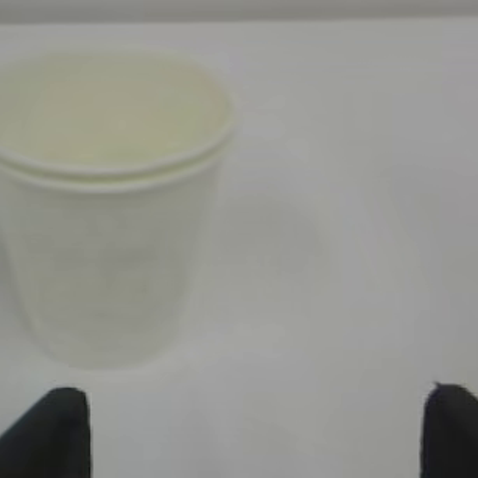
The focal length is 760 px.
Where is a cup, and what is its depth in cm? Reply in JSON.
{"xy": [98, 147], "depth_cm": 25.0}
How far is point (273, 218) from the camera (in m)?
0.334
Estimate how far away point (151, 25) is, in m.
0.485
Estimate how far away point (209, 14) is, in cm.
49.4
